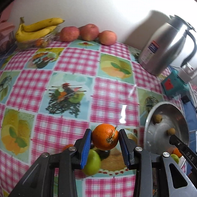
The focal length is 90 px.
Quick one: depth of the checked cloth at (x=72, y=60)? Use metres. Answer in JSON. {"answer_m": 0.255}
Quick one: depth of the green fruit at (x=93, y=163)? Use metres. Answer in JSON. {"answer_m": 0.124}
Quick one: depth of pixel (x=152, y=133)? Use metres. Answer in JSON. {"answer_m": 0.202}
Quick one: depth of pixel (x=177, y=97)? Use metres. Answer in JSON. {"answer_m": 0.295}
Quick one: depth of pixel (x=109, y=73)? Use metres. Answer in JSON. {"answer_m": 0.258}
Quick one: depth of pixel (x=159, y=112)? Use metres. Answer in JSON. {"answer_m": 0.224}
